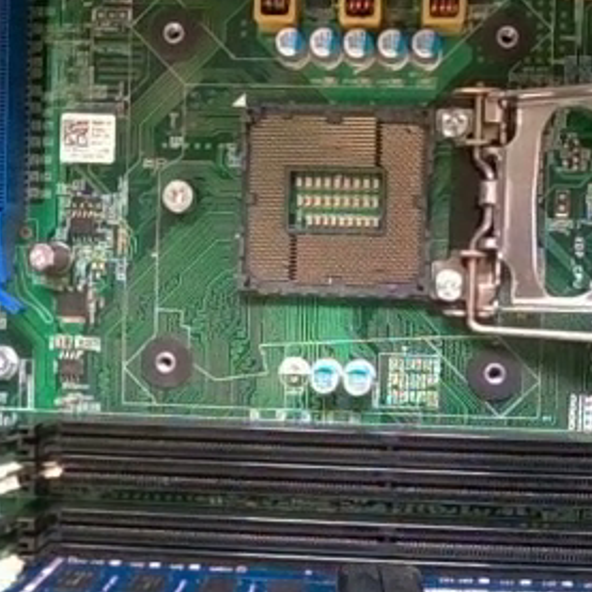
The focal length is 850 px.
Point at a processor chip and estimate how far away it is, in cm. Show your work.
Location: (334, 210)
Endpoints: (333, 296), (338, 110)
Span in pixels = sqrt((338 - 333)**2 + (296 - 110)**2) = 186 px
Actual span ~ 4.2 cm
Depth = focal length * actual span / span in pixels = 850 * 4.2 / 186 = 19.2 cm
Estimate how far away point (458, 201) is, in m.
0.188
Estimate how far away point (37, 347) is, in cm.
19.8
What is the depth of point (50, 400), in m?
0.198
